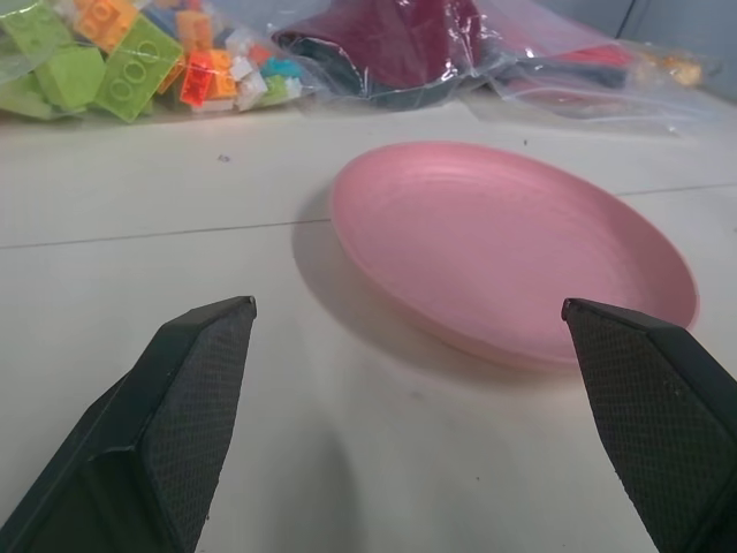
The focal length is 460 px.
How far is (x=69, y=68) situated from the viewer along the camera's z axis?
0.929ft

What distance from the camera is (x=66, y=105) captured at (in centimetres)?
28.9

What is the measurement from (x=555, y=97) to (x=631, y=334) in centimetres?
44.0

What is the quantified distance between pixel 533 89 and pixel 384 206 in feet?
0.92

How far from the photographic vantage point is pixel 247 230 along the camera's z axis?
24.9 centimetres

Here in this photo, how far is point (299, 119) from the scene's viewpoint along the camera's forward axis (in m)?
0.38

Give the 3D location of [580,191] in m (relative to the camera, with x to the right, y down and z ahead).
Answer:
(0.140, -0.058, 0.300)

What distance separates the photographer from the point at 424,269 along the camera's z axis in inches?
9.11

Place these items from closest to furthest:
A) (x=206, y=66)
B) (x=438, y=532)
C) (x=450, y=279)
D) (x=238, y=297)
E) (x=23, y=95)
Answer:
(x=238, y=297) < (x=438, y=532) < (x=450, y=279) < (x=23, y=95) < (x=206, y=66)

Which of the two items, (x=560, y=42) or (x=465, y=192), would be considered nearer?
(x=465, y=192)

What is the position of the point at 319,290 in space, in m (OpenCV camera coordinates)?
(-0.024, 0.006, 0.220)

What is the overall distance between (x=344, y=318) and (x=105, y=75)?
0.799ft

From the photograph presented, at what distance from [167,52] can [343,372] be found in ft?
0.89

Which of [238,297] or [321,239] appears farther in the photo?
[321,239]

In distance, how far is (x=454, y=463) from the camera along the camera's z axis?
6.21 inches

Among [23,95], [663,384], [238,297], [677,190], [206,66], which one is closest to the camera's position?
[663,384]

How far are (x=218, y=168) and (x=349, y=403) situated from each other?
0.20 meters

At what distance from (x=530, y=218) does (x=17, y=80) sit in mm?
333

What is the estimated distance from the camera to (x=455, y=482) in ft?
0.50

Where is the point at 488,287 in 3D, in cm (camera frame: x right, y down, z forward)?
(6.0, 0.4, 23.0)

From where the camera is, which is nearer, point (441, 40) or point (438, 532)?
point (438, 532)

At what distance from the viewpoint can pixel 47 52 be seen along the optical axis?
0.28 metres

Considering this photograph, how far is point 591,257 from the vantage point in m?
0.27
